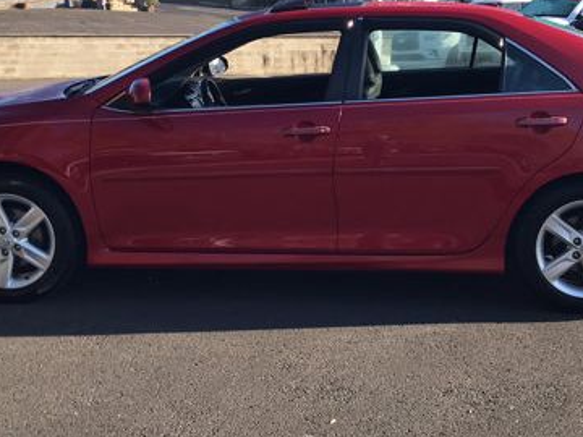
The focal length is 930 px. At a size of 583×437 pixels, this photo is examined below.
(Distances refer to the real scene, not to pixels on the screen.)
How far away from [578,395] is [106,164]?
8.67ft

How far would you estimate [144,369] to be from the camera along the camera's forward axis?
429 cm

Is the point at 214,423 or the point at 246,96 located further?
the point at 246,96

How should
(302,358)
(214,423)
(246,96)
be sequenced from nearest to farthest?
(214,423)
(302,358)
(246,96)

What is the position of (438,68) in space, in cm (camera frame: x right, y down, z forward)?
(82, -84, 517)

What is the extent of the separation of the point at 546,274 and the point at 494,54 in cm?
122

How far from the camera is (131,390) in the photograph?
4060 millimetres

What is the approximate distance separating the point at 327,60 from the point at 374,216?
3.18 feet

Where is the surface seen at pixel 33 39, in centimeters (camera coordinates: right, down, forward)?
(-562, -390, 2032)

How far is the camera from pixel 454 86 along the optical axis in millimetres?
5034

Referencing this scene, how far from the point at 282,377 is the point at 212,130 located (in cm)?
144

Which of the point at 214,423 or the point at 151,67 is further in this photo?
the point at 151,67

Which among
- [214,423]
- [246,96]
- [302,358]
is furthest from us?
[246,96]

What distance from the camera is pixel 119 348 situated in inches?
180

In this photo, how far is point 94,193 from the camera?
500 centimetres

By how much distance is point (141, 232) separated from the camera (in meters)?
5.04

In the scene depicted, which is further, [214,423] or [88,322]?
[88,322]

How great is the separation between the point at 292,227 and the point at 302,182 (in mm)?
251

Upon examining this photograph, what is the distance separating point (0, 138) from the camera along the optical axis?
501cm

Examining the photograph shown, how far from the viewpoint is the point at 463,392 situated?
3.96 metres

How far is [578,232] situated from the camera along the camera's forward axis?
4788 millimetres

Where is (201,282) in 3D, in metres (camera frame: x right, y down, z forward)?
(-0.54, 0.38, 5.63)

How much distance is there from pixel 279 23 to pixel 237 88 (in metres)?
0.65
